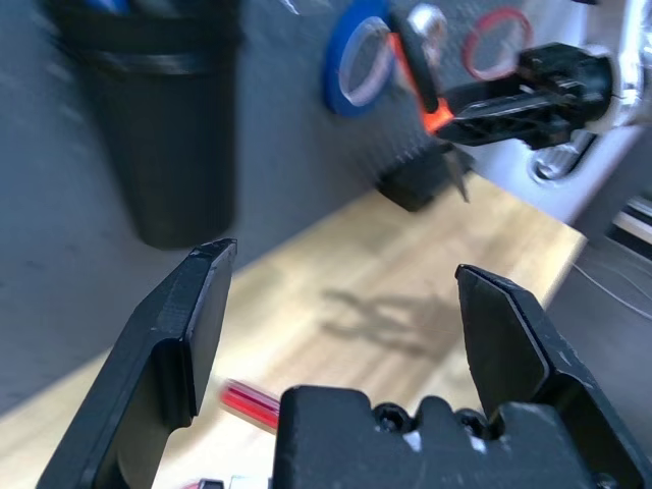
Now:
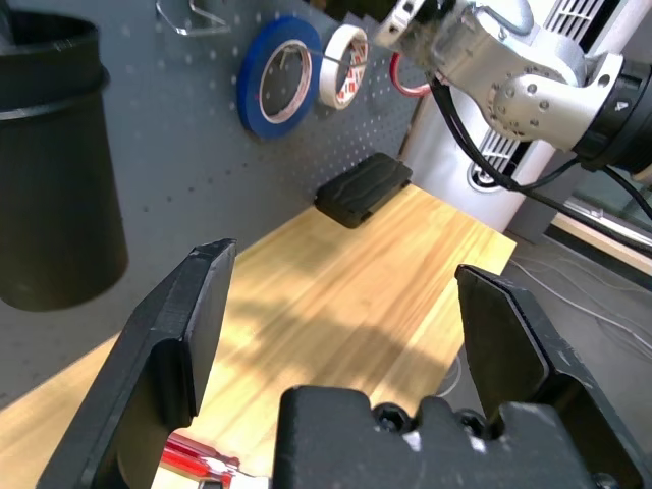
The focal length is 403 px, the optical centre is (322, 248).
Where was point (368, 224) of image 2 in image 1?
[429, 208]
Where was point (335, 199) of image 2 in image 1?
[397, 181]
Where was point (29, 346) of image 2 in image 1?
[126, 298]
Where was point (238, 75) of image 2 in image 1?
[326, 53]
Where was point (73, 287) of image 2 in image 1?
[192, 232]
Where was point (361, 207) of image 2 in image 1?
[423, 190]
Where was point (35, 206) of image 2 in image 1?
[175, 151]
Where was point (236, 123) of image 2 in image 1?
[316, 100]
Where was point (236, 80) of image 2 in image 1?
[323, 58]
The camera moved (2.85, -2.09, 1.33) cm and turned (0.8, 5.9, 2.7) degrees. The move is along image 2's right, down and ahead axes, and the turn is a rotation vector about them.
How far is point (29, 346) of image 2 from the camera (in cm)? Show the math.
Match in image 1: (126, 298)
Lens distortion: small
Without the rotation = (126, 298) rotated by (-0.8, -5.9, -2.7) degrees = (74, 318)
Shift in x = 74 - 29 = 45 px
Pixels from centre = 74 - 322 = -248 px
Depth = (focal length * move right - pixels from centre * move ahead) / shift = (403 * 2.85 - (-248) * 1.33) / 45 = (1148.55 - (-329.84)) / 45 = 1478.39 / 45 = 32.9 cm
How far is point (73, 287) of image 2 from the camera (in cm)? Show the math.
Match in image 1: (192, 232)
Lens distortion: small
Without the rotation = (192, 232) rotated by (-0.8, -5.9, -2.7) degrees = (144, 244)
Shift in x = 144 - 73 = 71 px
Pixels from centre = 144 - 322 = -178 px
Depth = (focal length * move right - pixels from centre * move ahead) / shift = (403 * 2.85 - (-178) * 1.33) / 71 = (1148.55 - (-236.74)) / 71 = 1385.29 / 71 = 19.5 cm
